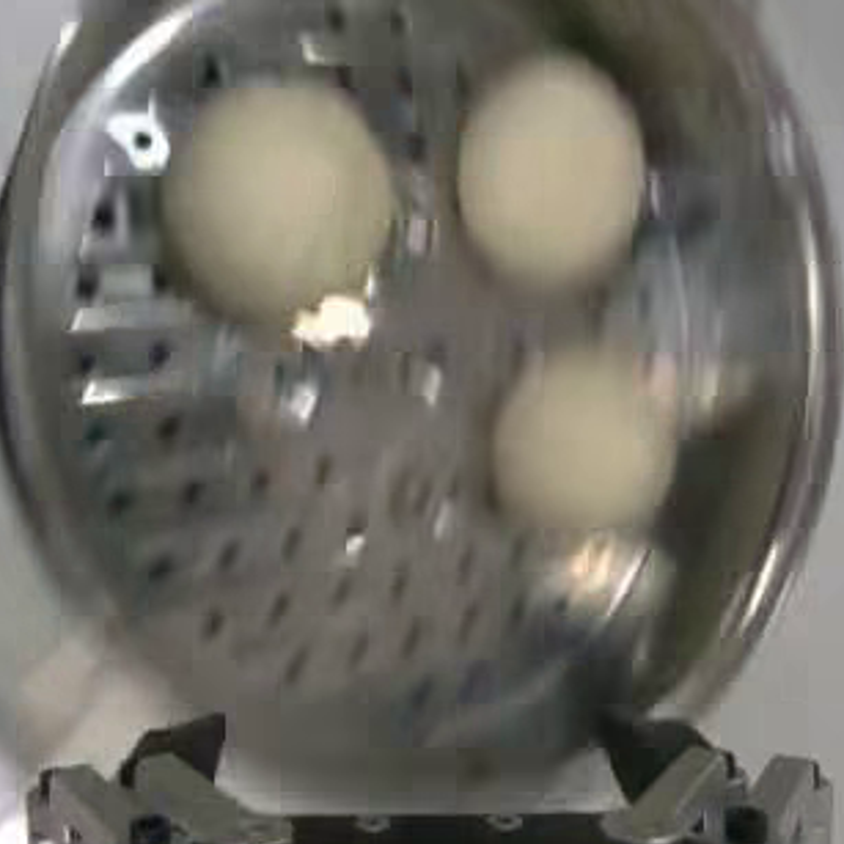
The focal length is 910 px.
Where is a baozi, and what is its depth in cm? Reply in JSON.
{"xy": [279, 191], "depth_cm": 27.1}
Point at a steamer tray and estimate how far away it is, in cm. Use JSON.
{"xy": [317, 553], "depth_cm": 33.0}
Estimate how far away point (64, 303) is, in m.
0.283
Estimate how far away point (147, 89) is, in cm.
28.9
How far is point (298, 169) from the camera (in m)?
0.270
